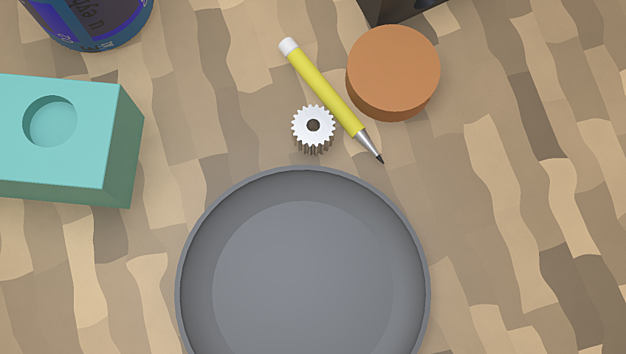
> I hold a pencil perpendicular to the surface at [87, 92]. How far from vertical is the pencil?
0°
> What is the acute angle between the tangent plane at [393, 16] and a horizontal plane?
90°
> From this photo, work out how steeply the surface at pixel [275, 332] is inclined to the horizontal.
0°
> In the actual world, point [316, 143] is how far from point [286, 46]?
6.9 cm
